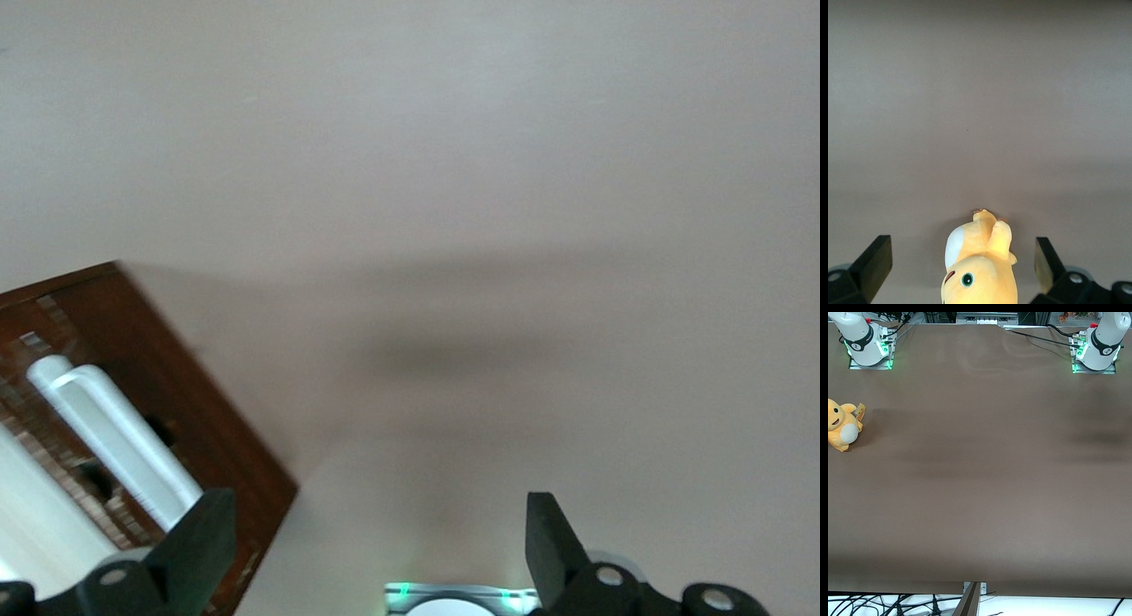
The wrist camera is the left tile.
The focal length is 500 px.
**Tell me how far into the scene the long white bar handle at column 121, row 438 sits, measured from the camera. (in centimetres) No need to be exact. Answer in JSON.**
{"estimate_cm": 44}

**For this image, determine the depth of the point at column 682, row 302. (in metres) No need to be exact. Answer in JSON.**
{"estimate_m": 0.50}

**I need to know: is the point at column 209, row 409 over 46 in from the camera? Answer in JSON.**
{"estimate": false}

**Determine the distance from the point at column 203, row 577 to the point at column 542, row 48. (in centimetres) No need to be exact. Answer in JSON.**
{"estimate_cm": 46}

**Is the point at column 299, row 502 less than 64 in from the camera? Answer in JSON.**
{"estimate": true}

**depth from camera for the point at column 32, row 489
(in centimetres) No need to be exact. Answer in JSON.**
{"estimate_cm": 38}

